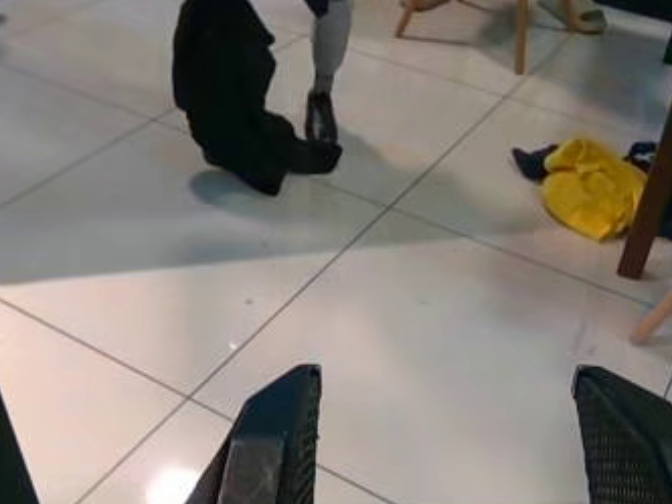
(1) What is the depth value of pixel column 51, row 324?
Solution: 1.135 m
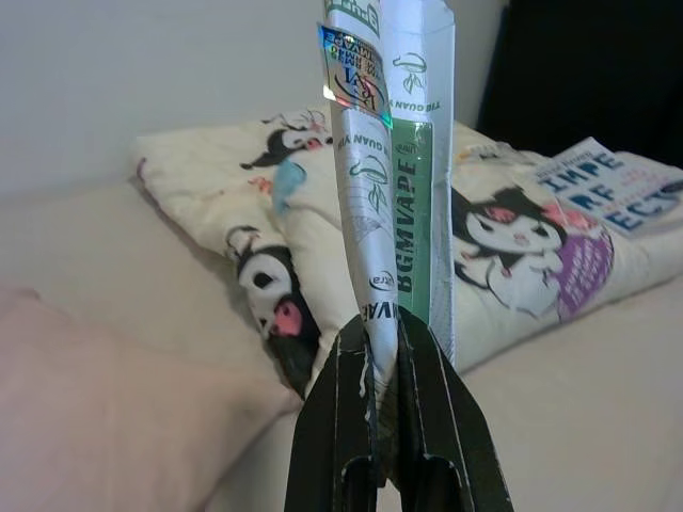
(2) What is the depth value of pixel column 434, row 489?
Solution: 0.068 m
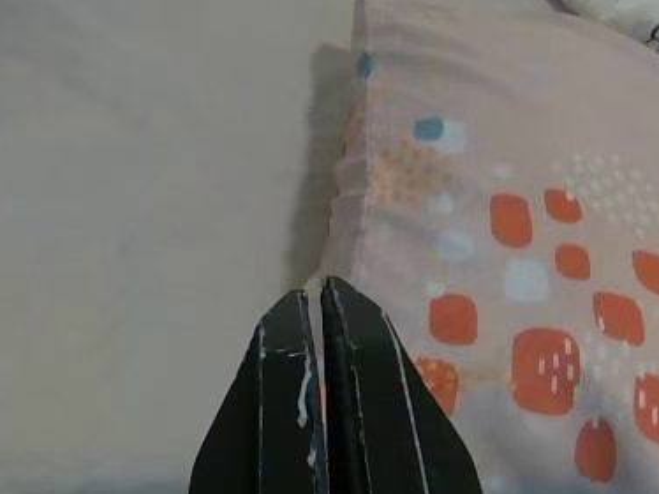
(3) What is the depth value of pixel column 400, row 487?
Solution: 0.074 m
